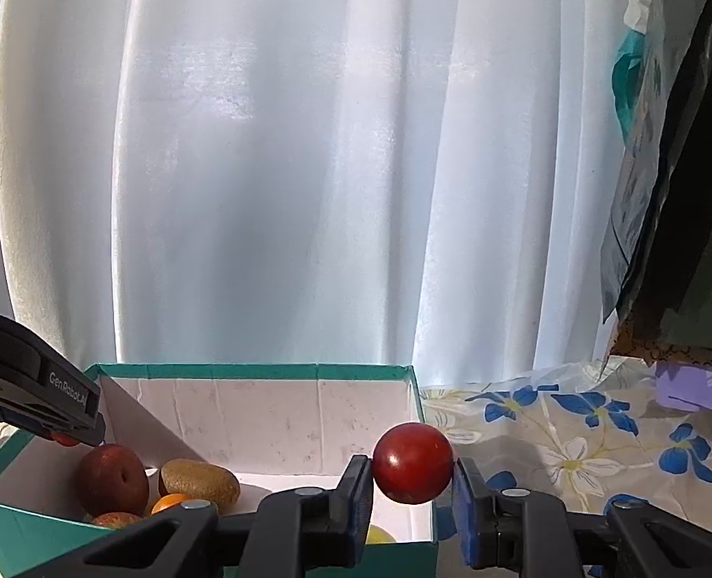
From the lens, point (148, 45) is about 440 mm away.
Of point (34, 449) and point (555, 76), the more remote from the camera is point (555, 76).
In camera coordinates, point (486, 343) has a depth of 590 mm.
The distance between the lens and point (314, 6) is 470 mm.
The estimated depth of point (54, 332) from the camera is 507 mm.
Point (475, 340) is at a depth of 588 mm.
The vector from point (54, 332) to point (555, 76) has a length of 612 mm.
